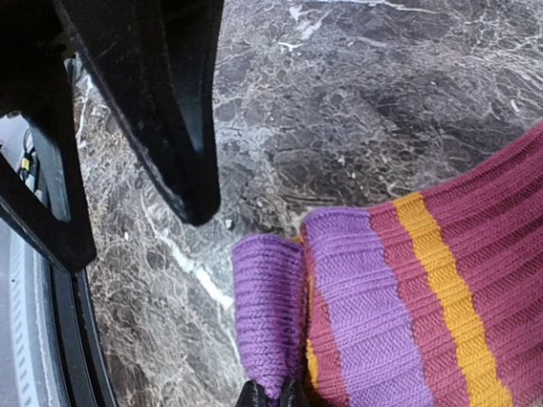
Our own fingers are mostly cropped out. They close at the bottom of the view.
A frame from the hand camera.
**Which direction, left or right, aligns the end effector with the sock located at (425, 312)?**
Should be right.

